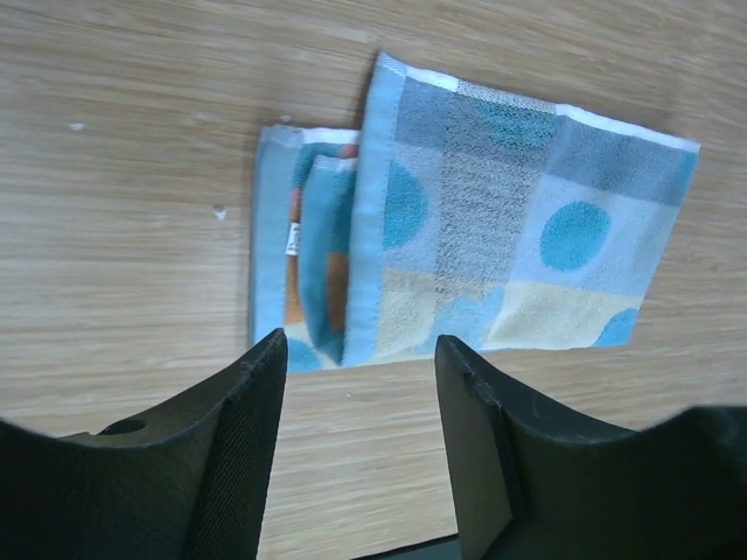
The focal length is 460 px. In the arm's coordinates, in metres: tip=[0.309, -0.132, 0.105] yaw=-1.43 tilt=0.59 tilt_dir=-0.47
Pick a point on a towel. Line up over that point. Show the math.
Towel: pixel (502, 221)
Going straight down, the gripper lands at: (305, 258)
Error right in the picture ≈ 0.107 m
Error up in the picture ≈ 0.010 m
Picture right, in the arm's axes = (cos(yaw), sin(yaw)) = (cos(-1.43), sin(-1.43)) = (0.140, -0.990)
Picture up, in the arm's axes = (-sin(yaw), cos(yaw)) = (0.990, 0.140)
Move = error right * picture right + error up * picture up = 0.107 * (0.140, -0.990) + 0.010 * (0.990, 0.140) = (0.025, -0.105) m
New position = tip + move = (0.309, -0.132) + (0.025, -0.105) = (0.334, -0.237) m
Distance to move = sqrt(0.025^2 + (-0.105)^2) = 0.108 m
Already lined up (within 0.02 m)? 0.108 >= 0.02, so no
